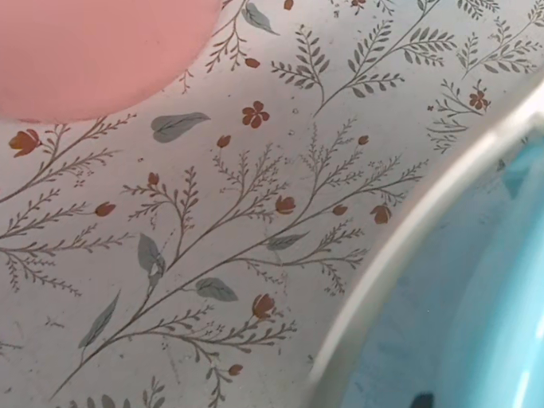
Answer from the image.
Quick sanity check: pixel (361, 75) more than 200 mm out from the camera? Yes
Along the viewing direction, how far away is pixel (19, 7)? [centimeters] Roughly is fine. 26
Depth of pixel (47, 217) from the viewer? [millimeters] 357
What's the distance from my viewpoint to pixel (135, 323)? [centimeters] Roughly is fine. 33
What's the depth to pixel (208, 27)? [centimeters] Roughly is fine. 36
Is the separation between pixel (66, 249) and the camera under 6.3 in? No
